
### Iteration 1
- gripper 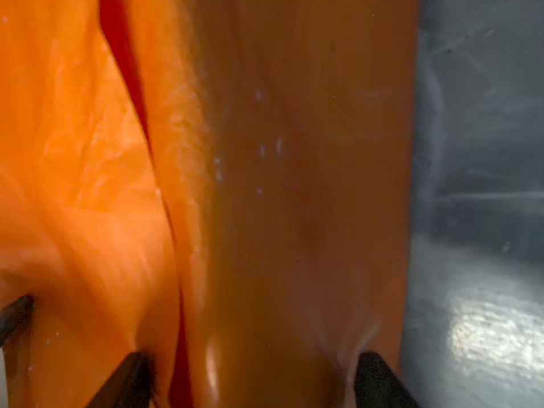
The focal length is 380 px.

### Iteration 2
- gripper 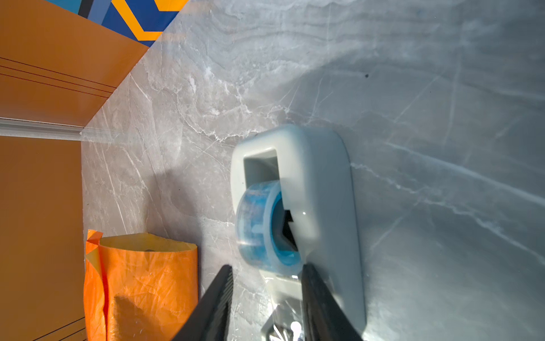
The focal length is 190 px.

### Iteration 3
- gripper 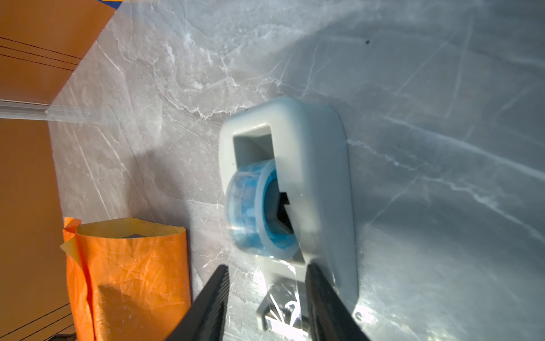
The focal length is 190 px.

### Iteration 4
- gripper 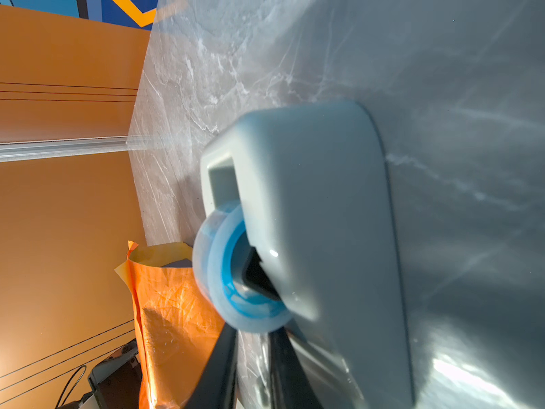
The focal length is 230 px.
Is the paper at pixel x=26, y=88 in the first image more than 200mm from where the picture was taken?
No.
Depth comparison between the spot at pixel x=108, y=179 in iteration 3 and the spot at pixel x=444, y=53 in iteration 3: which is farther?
The spot at pixel x=108, y=179 in iteration 3.
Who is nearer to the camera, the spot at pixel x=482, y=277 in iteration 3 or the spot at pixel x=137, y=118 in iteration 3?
The spot at pixel x=482, y=277 in iteration 3.
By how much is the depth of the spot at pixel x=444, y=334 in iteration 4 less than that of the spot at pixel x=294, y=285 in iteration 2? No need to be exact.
23mm.
